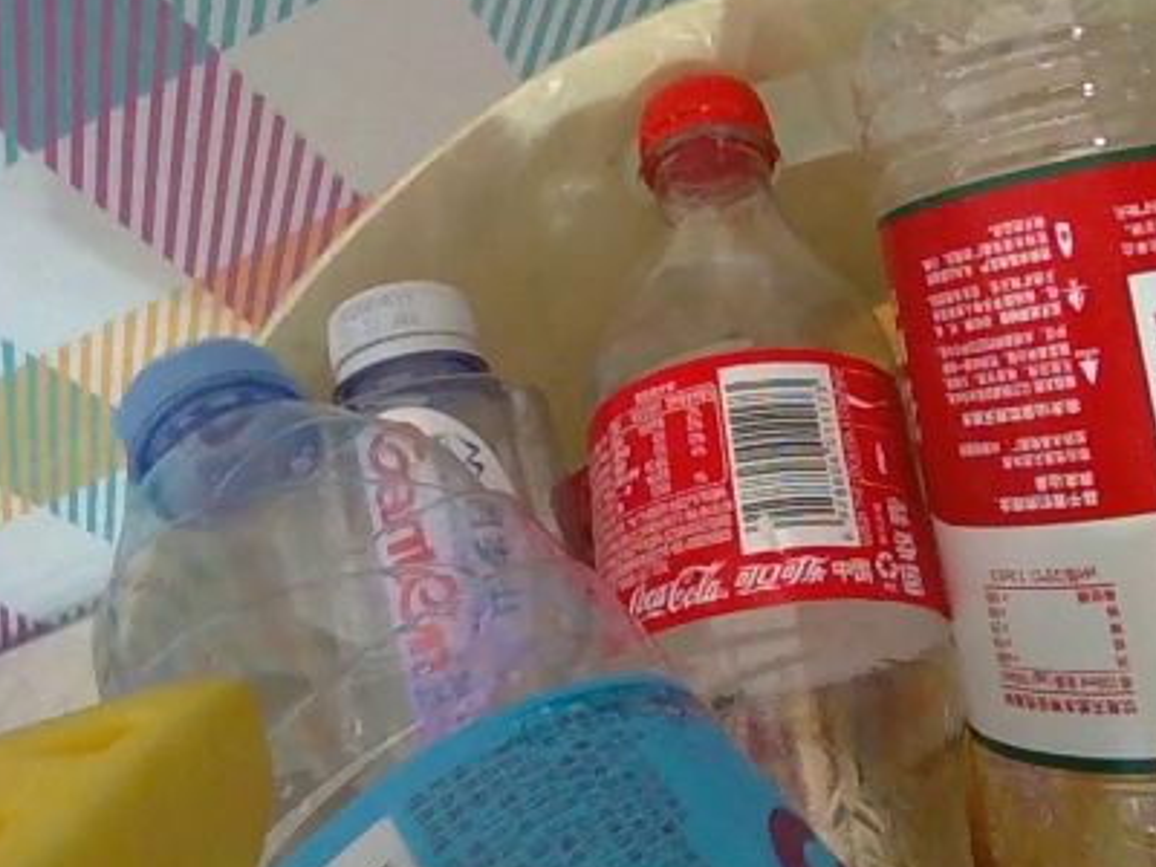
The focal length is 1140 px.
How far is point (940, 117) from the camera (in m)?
0.19
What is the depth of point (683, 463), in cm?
19.5
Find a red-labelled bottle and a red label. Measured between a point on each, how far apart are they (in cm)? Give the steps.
Red-labelled bottle: at (764, 544), depth ≈ 18.5 cm
Red label: at (752, 475), depth ≈ 19.1 cm
Difference in the image plane ≈ 1.1 cm
Depth difference = 19.1 - 18.5 = 0.6 cm
Total distance = √(difference in the image plane² + depth difference²) = √(1.1² + 0.6²) = 1.3 cm
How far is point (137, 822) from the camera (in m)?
0.07
